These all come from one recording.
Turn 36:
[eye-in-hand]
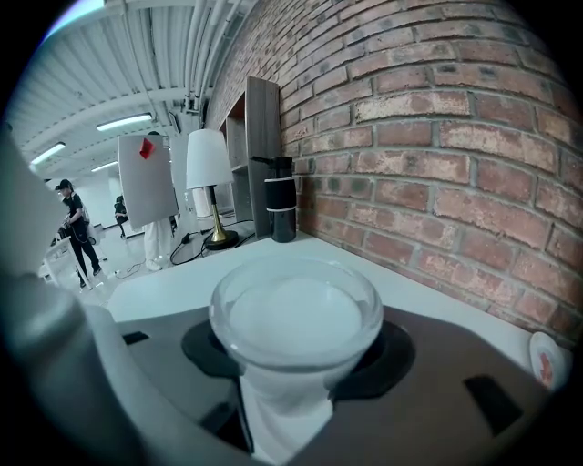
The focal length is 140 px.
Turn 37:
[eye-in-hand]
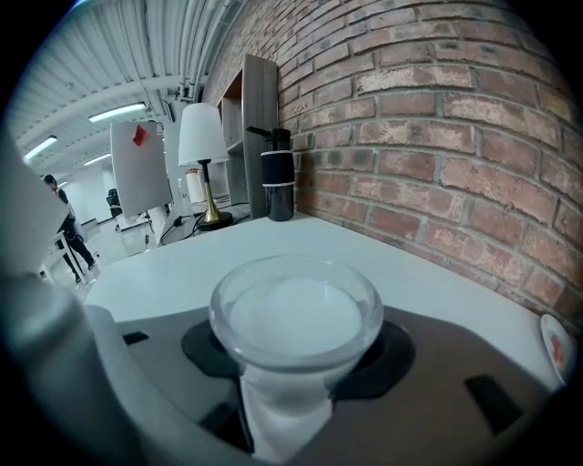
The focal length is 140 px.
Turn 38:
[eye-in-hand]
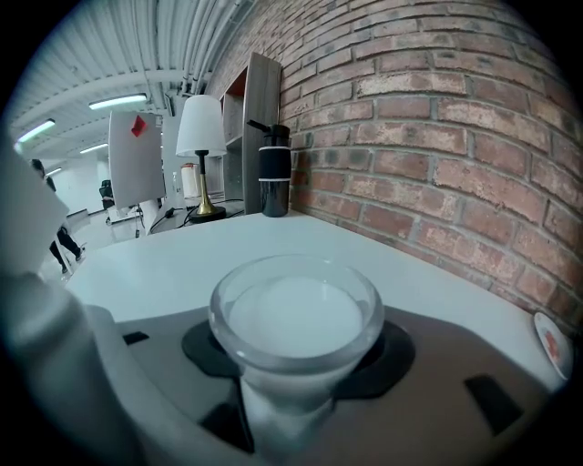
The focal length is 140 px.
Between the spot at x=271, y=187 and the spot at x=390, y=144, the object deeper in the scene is the spot at x=271, y=187.
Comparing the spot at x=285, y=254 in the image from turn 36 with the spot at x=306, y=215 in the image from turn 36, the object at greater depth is the spot at x=306, y=215 in the image from turn 36.
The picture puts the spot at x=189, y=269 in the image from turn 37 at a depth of 203 mm.
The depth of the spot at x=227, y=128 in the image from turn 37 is 512 mm.
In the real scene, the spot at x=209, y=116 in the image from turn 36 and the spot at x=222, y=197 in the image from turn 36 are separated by 1951 mm, point to point.
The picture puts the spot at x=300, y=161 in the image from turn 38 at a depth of 405 mm.
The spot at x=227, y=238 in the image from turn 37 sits 307 mm from the camera.
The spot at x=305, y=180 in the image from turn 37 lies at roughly 416 mm from the camera.
